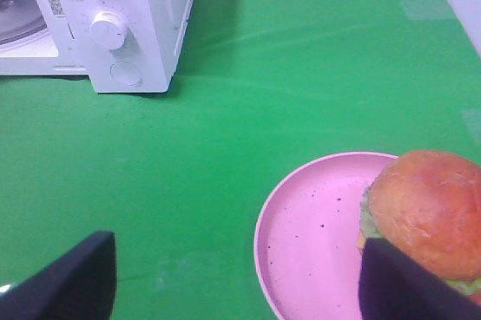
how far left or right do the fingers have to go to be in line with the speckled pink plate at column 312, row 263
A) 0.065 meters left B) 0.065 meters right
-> B)
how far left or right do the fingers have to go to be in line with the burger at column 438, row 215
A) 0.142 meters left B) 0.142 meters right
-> B)
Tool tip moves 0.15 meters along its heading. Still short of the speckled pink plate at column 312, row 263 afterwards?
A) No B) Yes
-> B)
